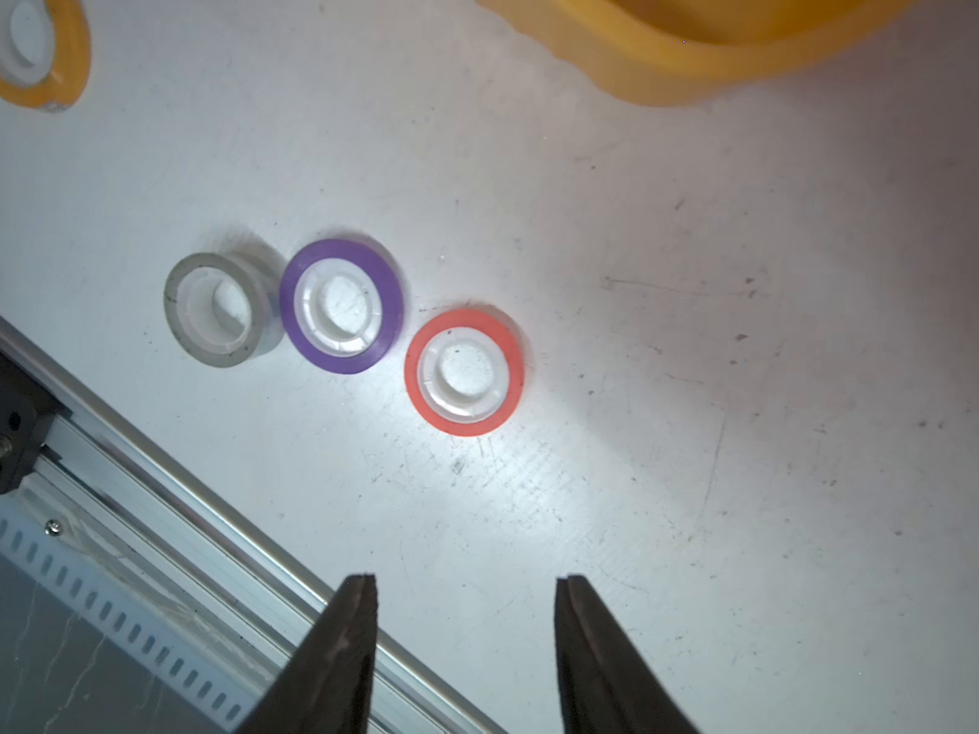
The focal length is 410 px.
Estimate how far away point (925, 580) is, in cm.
17.4
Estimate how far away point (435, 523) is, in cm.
20.5
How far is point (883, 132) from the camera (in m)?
0.140
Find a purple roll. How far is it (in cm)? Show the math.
Pixel: (340, 284)
Edge pixels: (280, 306), (404, 306)
Span in pixels = 404 - 280 = 124 px
True span ≈ 5.5 cm
Distance = focal length × true span / span in pixels = 410 × 5.5 / 124 = 18.2 cm
